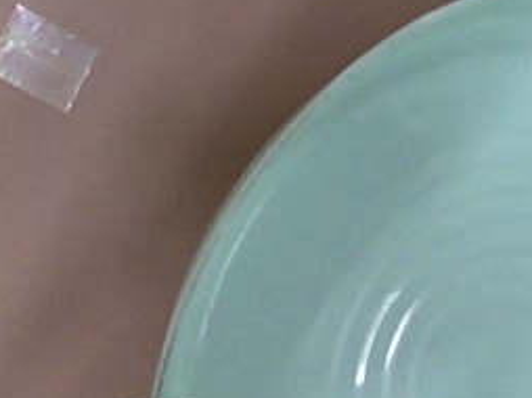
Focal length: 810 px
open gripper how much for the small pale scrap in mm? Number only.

29

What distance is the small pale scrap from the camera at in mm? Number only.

253

